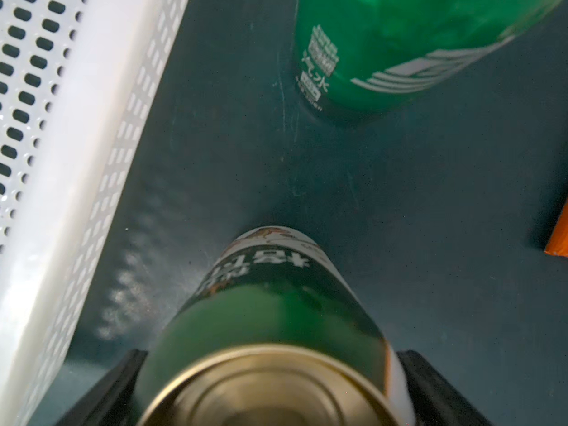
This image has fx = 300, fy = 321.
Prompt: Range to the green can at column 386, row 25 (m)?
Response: The depth is 0.073 m.

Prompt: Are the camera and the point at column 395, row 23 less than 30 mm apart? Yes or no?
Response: No.

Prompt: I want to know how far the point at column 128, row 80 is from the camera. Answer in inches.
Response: Close to 2.6 in.

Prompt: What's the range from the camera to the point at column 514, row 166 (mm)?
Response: Looks like 180 mm.

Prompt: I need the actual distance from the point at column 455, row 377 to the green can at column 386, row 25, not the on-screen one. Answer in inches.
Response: Best guess: 7.3 in.

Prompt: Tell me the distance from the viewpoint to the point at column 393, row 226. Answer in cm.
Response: About 17.7 cm.

